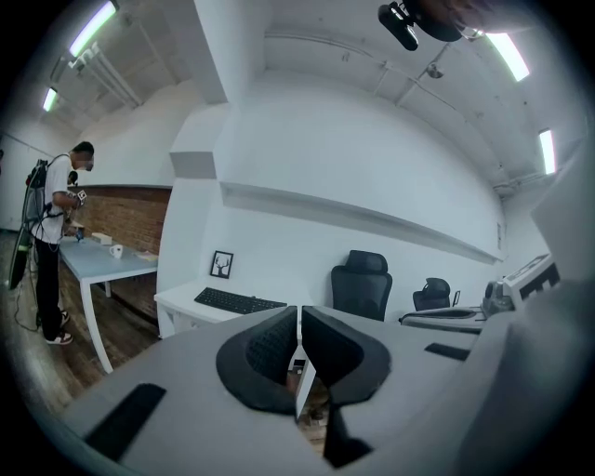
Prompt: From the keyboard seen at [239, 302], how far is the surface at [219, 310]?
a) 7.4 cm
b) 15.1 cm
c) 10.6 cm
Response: c

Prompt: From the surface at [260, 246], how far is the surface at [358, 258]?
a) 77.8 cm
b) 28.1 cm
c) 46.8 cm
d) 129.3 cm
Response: a

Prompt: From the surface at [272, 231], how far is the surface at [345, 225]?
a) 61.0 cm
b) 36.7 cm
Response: a

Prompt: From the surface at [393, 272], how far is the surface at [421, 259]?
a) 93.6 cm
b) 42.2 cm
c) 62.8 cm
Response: b

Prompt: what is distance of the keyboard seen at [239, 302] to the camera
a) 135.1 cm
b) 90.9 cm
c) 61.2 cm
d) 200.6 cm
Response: c

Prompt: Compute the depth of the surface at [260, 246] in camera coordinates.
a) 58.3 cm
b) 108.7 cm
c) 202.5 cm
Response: b

